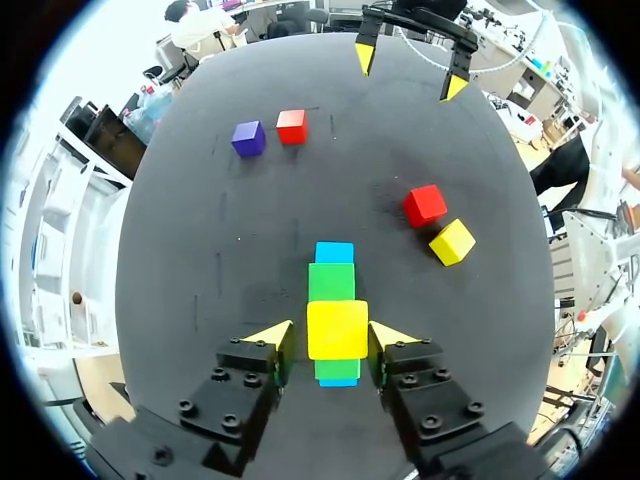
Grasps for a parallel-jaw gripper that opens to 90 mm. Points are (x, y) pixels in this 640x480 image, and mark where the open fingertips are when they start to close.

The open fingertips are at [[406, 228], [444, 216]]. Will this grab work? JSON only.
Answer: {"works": false, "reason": "blocked"}

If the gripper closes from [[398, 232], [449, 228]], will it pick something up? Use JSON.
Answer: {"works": false, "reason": "blocked"}

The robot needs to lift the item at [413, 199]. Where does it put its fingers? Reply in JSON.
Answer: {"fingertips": [[388, 210], [443, 194]]}

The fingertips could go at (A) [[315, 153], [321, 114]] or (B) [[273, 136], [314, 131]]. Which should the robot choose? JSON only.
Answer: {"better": "B", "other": "misses"}

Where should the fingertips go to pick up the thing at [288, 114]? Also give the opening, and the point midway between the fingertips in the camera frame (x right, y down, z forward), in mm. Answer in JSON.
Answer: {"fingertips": [[273, 132], [315, 130]], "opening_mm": 53, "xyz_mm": [-43, -140, 230]}

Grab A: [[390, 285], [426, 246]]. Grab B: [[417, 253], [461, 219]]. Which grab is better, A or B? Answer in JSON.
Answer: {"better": "B", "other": "misses"}

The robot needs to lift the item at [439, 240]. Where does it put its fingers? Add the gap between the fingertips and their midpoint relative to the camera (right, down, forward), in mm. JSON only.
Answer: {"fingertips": [[420, 261], [458, 215]], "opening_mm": 74, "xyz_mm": [115, -9, 195]}

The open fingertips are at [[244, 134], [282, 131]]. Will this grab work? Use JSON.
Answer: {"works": false, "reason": "blocked"}

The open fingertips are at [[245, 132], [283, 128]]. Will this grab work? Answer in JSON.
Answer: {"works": false, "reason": "blocked"}

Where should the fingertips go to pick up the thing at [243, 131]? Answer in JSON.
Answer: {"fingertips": [[232, 148], [272, 140]]}

